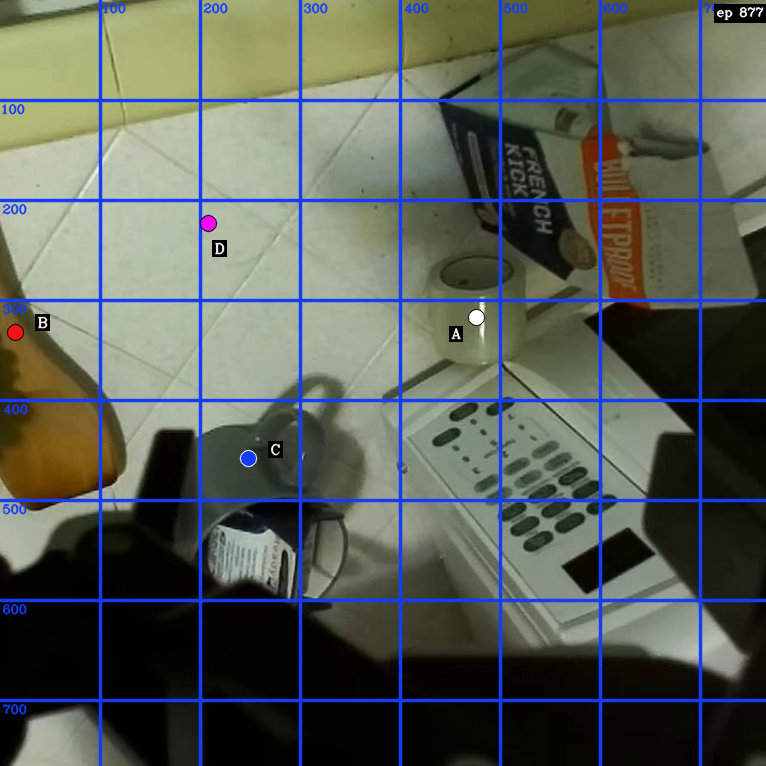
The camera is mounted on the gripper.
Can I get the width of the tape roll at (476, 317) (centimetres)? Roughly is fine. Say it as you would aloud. six centimetres
